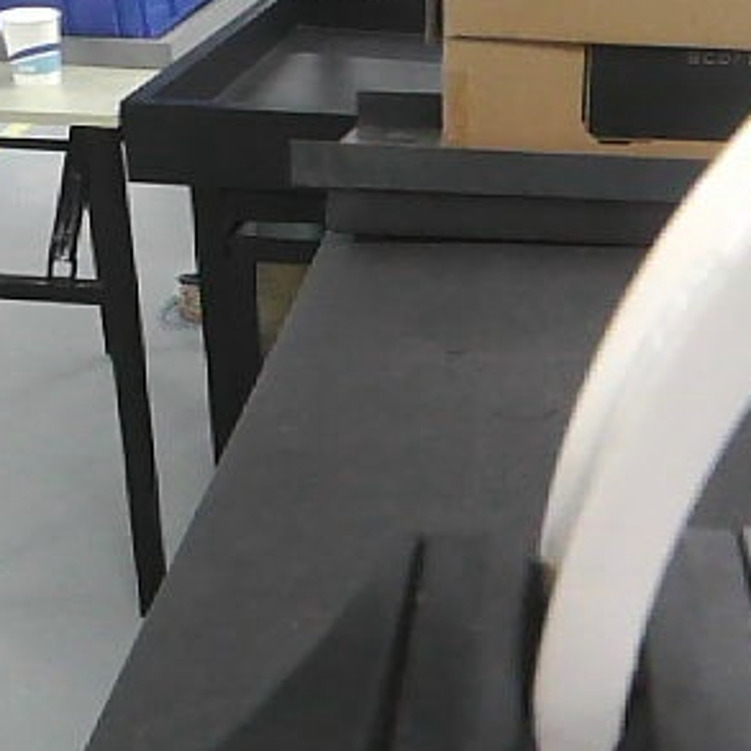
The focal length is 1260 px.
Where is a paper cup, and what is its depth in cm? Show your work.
Location: (29, 29)
Endpoints: (27, 9), (33, 83)
Apparent size = √((33 − 27)² + (83 − 9)²) = 74 px
True size ≈ 8.3 cm
Depth = focal length × true size / apparent size = 1260 × 8.3 / 74 = 141.3 cm
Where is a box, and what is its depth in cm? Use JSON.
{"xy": [631, 39], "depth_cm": 96.6}
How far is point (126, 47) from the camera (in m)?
1.533
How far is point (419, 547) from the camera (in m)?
0.101
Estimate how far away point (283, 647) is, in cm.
59.1
